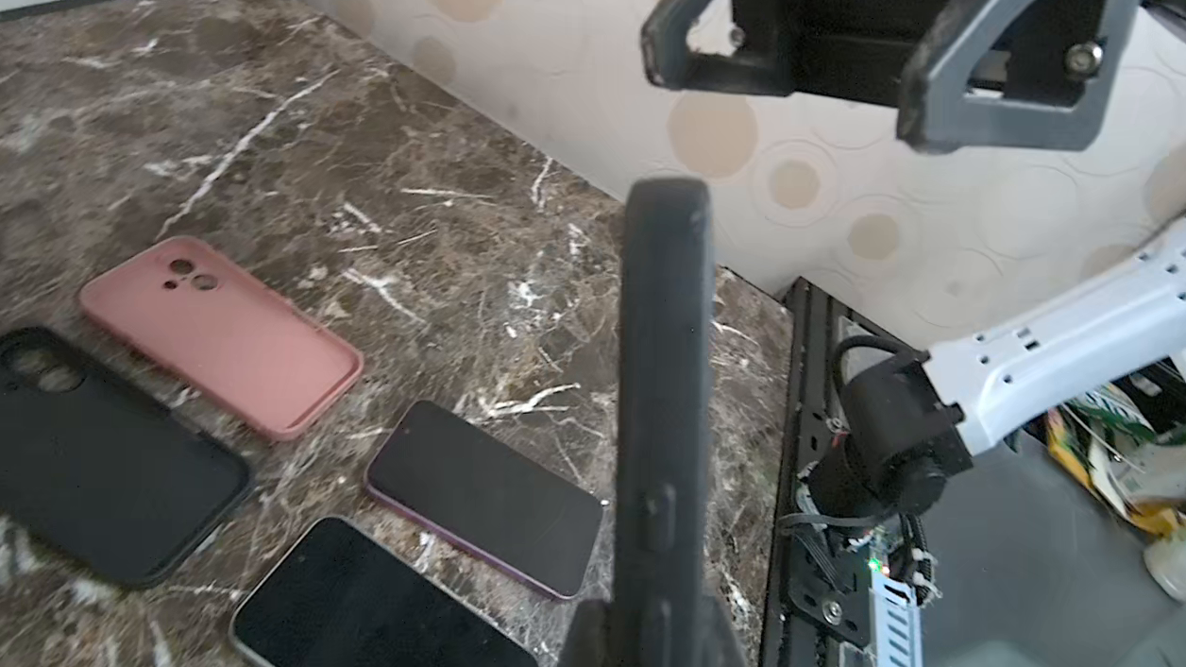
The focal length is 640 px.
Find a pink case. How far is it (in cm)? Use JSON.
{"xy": [217, 330], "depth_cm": 39.7}
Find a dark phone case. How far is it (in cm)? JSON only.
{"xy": [117, 484], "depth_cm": 31.9}
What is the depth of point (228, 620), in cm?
30.5
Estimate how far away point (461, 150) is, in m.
0.65
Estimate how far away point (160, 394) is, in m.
0.36
